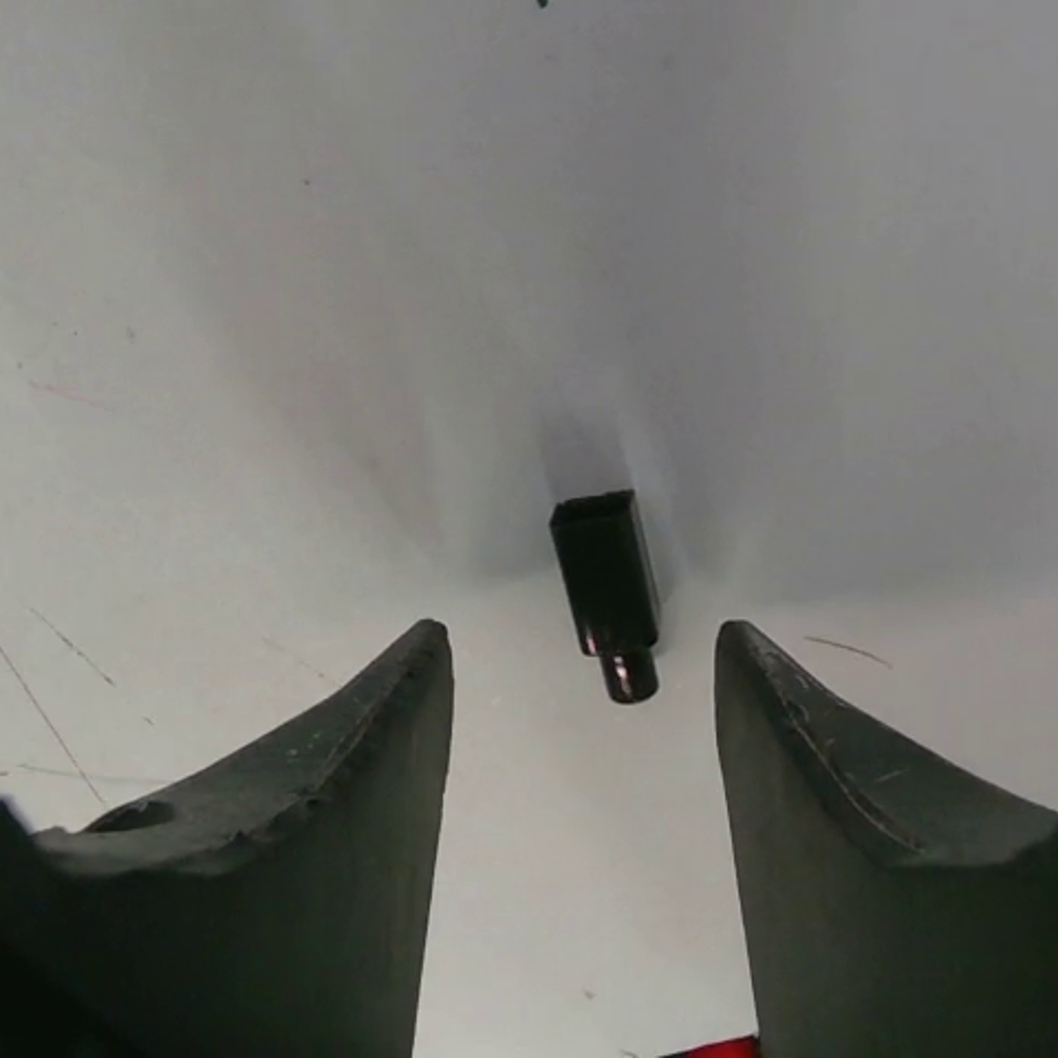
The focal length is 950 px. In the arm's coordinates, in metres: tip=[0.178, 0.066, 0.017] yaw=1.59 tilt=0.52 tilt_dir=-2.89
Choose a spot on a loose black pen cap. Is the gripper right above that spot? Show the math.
Loose black pen cap: pixel (607, 591)
Spot straight below the gripper: (587, 630)
Error right in the picture ≈ 0.003 m
Error up in the picture ≈ 0.007 m
Picture right, in the arm's axes = (cos(yaw), sin(yaw)) = (cos(1.59), sin(1.59)) = (-0.019, 1.000)
Picture up, in the arm's axes = (-sin(yaw), cos(yaw)) = (-1.000, -0.019)
Move = error right · picture right + error up · picture up = 0.003 · (-0.019, 1.000) + 0.007 · (-1.000, -0.019) = (-0.007, 0.003) m
Target = tip + move = (0.178, 0.066) + (-0.007, 0.003) = (0.171, 0.069) m
Distance to move = √((-0.007)² + 0.003²) = 0.008 m
Lined up (within 0.02 m)? 0.008 < 0.02, so yes
